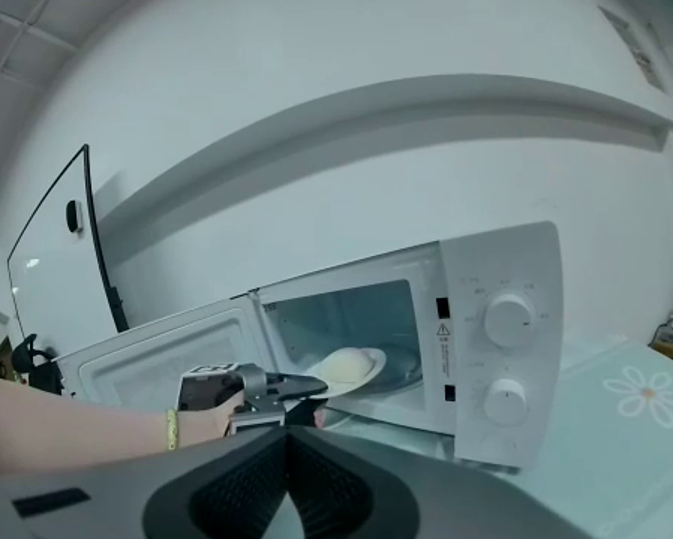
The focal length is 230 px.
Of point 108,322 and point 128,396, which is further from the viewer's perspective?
point 108,322

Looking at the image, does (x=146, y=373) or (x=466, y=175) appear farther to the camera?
(x=466, y=175)

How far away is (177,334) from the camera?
0.29 meters

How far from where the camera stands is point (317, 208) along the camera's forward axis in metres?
0.77

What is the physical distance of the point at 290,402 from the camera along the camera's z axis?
9.29 inches

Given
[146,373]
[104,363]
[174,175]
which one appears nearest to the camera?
[104,363]

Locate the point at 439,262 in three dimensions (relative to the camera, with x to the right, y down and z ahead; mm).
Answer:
(102, -8, 225)

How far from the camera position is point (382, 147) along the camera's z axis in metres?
0.76

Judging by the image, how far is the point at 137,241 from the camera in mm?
778

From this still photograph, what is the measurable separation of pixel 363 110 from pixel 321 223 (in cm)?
41.0

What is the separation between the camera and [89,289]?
48.3cm

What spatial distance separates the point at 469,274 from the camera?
0.19m

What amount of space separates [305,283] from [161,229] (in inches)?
32.62

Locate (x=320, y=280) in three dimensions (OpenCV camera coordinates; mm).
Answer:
(-23, 16, 321)

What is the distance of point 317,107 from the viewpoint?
0.63m

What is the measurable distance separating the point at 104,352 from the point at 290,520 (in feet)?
1.12

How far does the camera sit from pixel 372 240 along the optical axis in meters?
0.77

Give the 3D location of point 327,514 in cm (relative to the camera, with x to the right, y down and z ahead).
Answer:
(0.2, 9.0, 5.6)

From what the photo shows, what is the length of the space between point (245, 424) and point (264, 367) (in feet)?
0.83

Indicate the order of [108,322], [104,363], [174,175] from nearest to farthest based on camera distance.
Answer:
[104,363], [108,322], [174,175]

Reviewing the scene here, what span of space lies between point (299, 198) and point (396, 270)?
597 millimetres

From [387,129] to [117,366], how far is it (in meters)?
0.96
